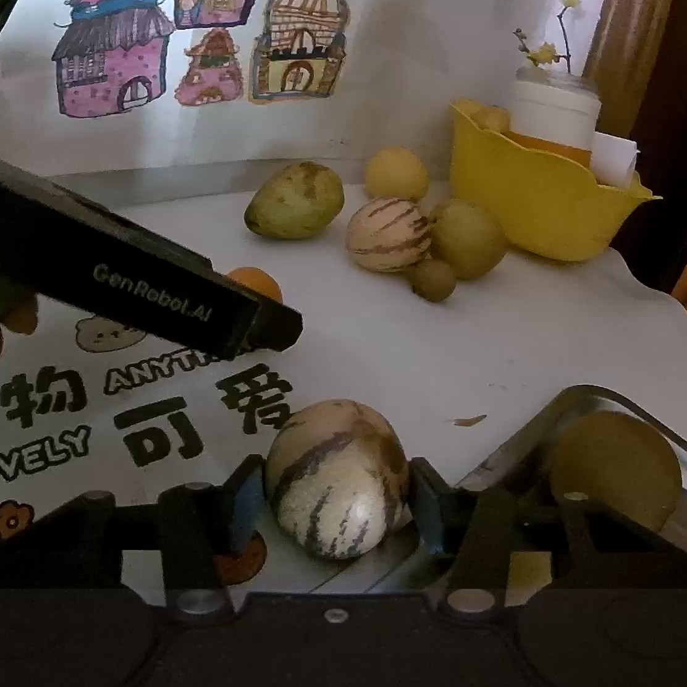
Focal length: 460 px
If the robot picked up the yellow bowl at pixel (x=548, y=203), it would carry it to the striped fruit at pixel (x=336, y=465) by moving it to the left in the frame.
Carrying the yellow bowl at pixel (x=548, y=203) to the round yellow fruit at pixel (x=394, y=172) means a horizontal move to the left in the frame.
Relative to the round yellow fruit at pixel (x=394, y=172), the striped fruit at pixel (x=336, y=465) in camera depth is closer.
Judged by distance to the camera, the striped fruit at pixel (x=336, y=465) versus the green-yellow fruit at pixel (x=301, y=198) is closer.
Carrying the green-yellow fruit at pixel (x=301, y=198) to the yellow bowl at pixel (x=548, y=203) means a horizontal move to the right in the frame.
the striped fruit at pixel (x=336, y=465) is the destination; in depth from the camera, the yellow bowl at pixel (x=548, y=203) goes closer
